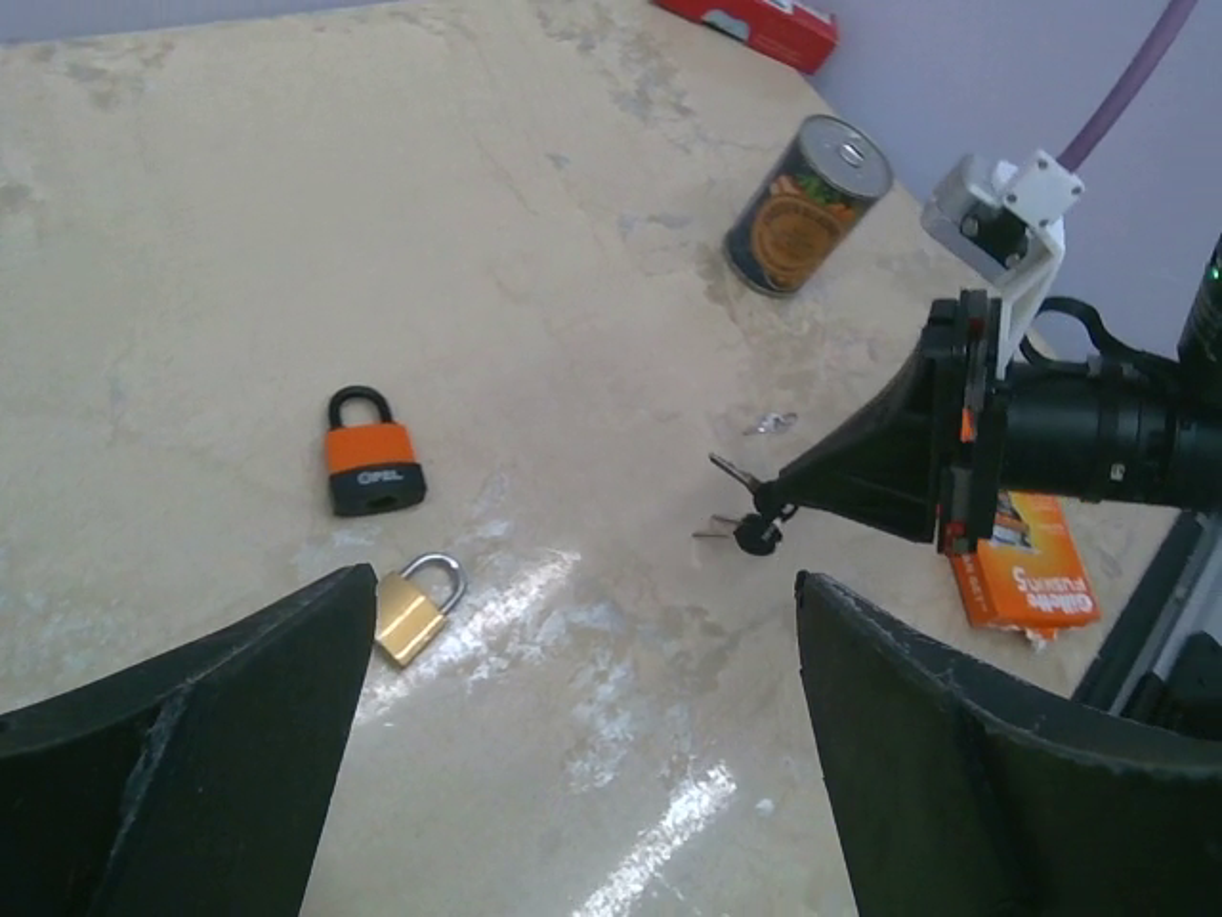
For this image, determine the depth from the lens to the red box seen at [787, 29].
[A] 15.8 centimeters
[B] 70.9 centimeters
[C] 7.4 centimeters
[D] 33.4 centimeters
B
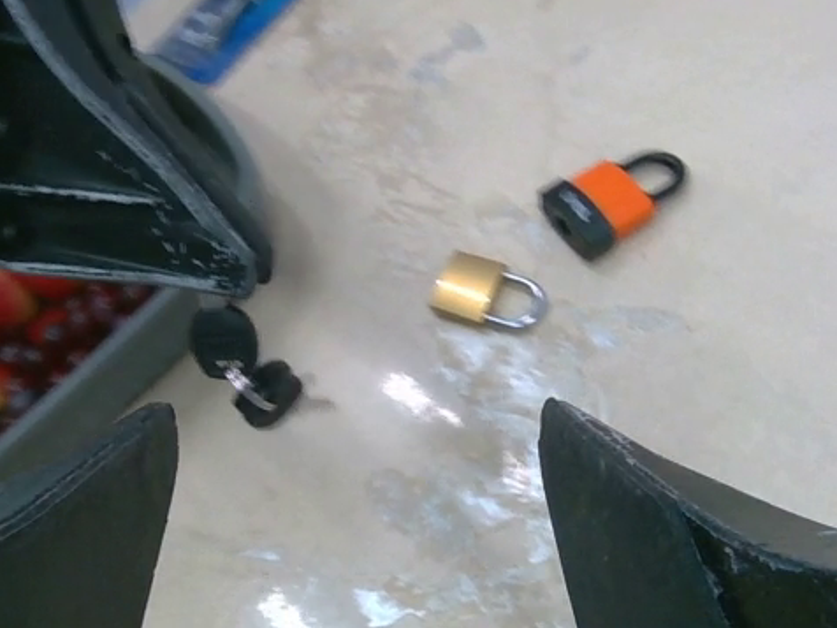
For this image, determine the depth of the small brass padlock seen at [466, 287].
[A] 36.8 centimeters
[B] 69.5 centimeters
A
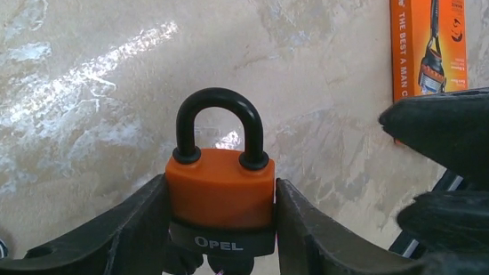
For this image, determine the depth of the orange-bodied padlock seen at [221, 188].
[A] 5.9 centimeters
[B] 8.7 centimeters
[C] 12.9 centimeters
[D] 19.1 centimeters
C
